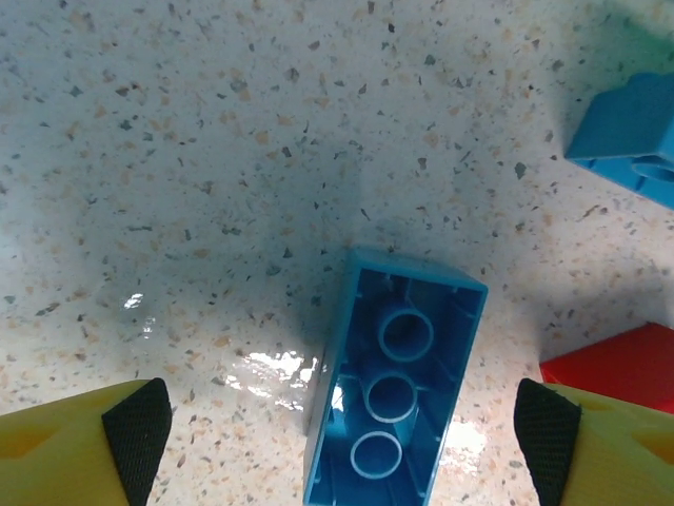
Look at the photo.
The z-distance from the camera to the upside-down blue lego located at (395,395) is 0.103 m.
The z-distance from the camera to pixel (105,155) is 0.106 m.
Judging by eye, pixel (125,34) is 0.101 m from the camera.
